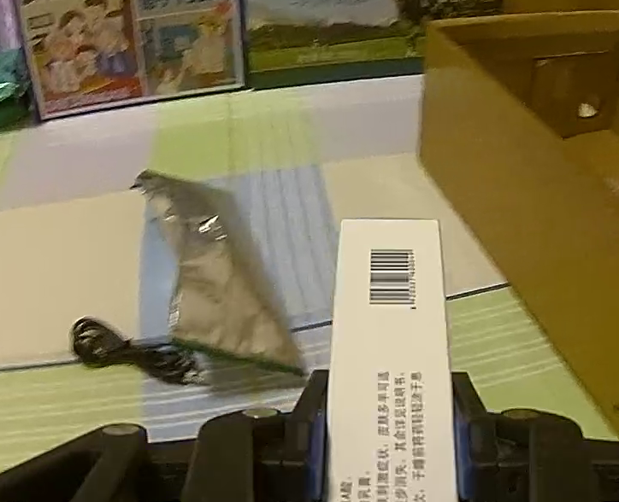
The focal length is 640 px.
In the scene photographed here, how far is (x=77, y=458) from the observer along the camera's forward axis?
0.09 metres

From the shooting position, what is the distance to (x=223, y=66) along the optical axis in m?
0.62

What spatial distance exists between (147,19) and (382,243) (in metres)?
0.50

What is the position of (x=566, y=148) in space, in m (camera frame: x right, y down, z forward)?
(0.135, -0.054, 0.315)

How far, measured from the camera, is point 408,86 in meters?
0.65

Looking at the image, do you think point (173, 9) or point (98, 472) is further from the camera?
point (173, 9)

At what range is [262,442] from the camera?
10.7 centimetres

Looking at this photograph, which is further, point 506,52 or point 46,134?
point 46,134

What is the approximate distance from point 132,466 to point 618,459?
0.07m

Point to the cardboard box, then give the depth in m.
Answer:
(527,196), 0.368 m

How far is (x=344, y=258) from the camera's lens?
15.3cm

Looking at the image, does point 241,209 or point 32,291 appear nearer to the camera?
point 32,291

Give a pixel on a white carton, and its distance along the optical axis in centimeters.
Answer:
(391, 360), 13.2 centimeters

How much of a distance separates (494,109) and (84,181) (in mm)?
349

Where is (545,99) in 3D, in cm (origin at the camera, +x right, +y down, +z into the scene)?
(20.5, -13.4, 52.2)

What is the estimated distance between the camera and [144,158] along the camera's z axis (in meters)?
0.56

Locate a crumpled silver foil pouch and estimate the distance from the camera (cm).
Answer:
(220, 282), 36.6 cm

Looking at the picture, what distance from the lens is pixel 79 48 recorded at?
573 mm

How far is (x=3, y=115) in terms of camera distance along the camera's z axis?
1.970 feet

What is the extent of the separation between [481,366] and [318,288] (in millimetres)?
122
